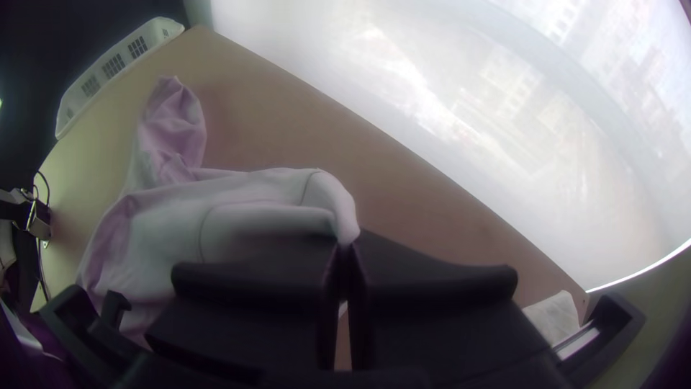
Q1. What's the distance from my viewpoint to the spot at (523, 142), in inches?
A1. 17 inches

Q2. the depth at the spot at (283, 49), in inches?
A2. 31 inches

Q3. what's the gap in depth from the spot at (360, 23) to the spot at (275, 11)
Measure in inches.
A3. 6 inches

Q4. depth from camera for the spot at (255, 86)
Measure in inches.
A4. 17 inches

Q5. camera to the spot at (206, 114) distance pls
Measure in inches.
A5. 15 inches

